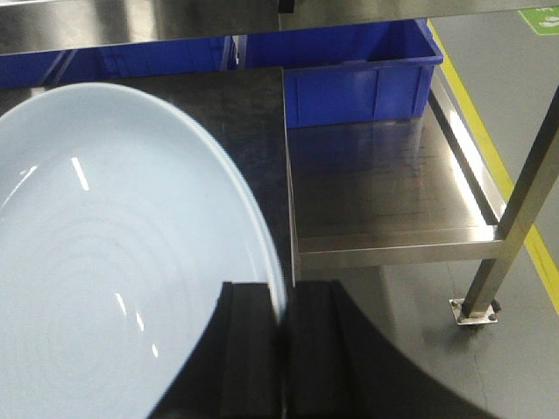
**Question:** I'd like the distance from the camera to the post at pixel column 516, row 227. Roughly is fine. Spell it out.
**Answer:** thirty-two inches

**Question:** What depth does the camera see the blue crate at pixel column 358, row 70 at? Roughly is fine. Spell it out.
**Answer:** forty-one inches

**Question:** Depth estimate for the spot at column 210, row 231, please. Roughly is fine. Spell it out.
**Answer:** six inches

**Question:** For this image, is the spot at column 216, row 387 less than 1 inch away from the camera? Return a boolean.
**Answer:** false

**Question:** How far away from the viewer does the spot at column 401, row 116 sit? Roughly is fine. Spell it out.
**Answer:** forty-five inches

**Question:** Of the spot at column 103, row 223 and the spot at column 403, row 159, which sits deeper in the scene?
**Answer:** the spot at column 403, row 159

